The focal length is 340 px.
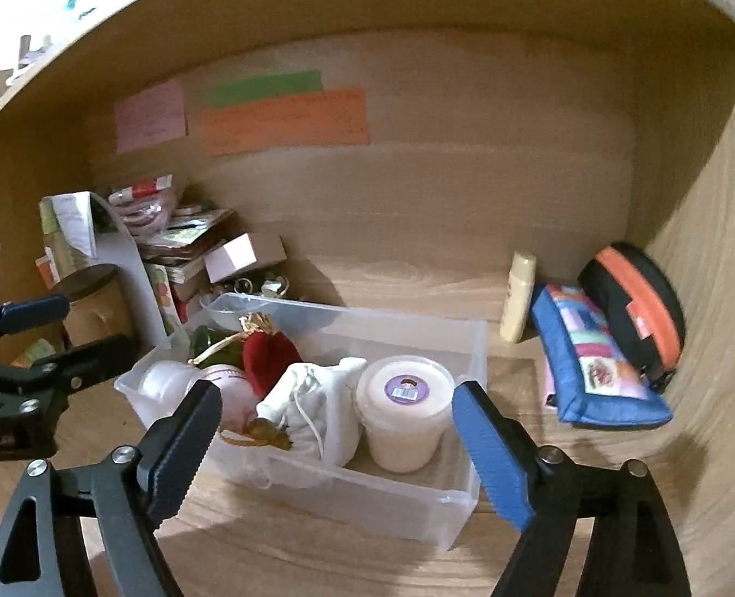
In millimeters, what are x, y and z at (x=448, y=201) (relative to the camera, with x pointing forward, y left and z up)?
(352, -90, 105)

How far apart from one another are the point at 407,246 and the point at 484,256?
0.091m

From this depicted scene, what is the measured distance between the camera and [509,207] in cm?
34.0

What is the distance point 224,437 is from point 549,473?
0.536 ft

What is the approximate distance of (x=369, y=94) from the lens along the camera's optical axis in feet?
1.018

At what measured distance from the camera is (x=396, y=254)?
1.283 ft

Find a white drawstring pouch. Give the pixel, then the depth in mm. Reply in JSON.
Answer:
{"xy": [308, 405], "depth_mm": 196}

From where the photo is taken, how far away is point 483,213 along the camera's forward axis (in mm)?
349

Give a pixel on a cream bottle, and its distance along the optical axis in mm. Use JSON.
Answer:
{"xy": [518, 296], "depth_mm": 335}

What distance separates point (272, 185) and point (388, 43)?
0.215m

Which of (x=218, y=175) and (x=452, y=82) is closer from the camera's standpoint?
(x=452, y=82)

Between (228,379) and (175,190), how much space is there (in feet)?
0.865

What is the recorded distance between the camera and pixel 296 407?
0.194m

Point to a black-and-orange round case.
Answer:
[635, 312]

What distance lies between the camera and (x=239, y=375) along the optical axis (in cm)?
23.5

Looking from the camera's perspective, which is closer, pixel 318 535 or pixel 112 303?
pixel 318 535

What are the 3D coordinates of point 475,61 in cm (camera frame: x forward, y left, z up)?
(27.2, -11.9, 24.4)

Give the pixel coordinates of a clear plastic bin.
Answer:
(395,505)

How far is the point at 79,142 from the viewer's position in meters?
0.355

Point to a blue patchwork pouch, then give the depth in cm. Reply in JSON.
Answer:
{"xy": [591, 361], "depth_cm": 22.8}

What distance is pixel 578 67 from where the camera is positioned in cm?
24.5

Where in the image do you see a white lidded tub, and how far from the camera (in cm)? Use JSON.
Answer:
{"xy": [406, 405], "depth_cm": 20.2}

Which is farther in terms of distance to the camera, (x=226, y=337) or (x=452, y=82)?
(x=452, y=82)
